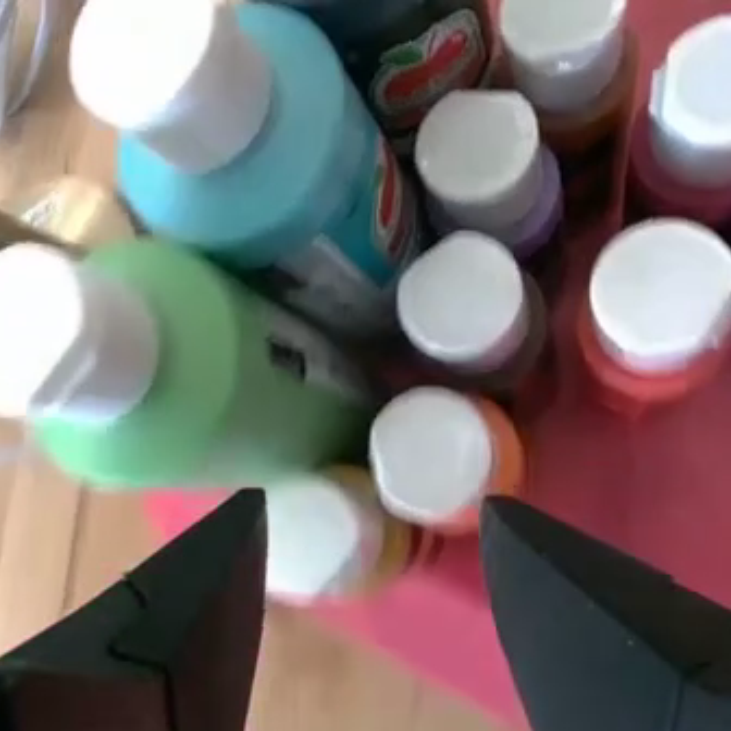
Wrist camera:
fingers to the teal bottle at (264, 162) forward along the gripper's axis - 3.8 cm
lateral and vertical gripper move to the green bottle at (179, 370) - Left: 3.4 cm and up: 1.6 cm
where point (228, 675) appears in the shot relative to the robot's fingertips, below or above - Below
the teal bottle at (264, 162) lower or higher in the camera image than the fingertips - Higher
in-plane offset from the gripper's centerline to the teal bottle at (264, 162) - Left: 1.9 cm and up: 5.2 cm
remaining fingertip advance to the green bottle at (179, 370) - 2.6 cm
